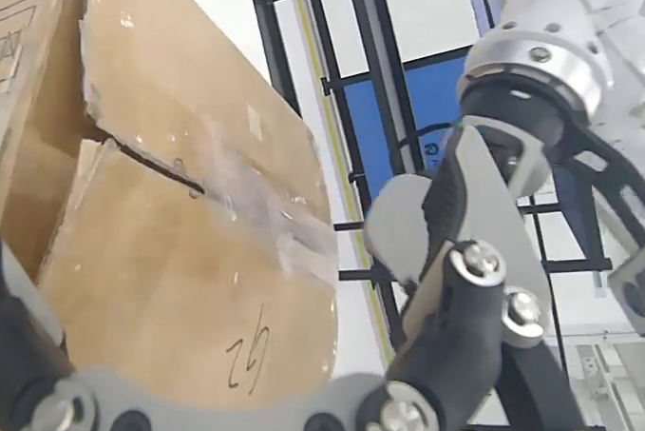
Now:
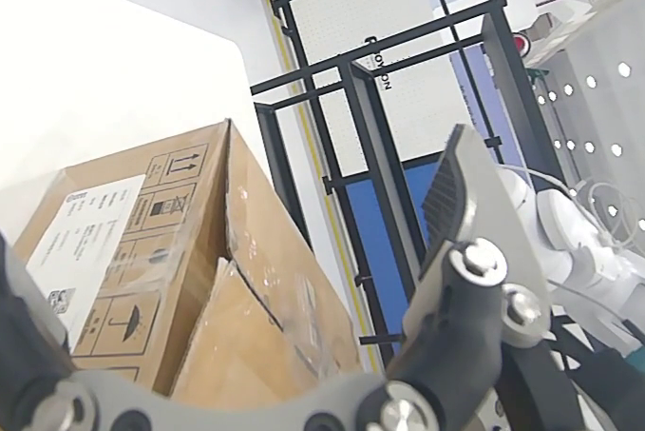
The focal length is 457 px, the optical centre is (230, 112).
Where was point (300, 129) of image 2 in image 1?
[299, 25]
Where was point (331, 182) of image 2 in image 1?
[330, 83]
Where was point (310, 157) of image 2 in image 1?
[308, 56]
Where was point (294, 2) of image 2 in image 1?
out of view
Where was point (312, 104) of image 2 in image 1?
out of view
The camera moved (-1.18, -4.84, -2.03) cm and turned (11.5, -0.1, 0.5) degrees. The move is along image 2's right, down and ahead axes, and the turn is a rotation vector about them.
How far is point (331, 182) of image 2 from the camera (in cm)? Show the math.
Same point in image 1: (330, 83)
Lens distortion: small
Corrected for the turn = (330, 83) rotated by (-11.5, 0.1, -0.5) degrees = (332, 174)
Disparity in y = 174 - 182 = -8 px, too small to triangulate
Depth: about 312.0 cm
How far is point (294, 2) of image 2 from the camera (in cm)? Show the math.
Same point in image 1: out of view, so can't triangulate
Depth: about 329.6 cm
